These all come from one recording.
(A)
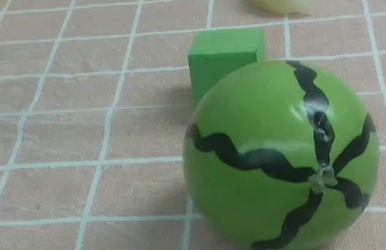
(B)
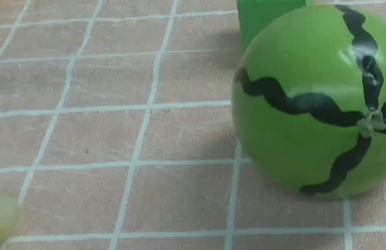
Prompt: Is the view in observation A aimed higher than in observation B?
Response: yes

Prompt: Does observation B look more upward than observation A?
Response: no

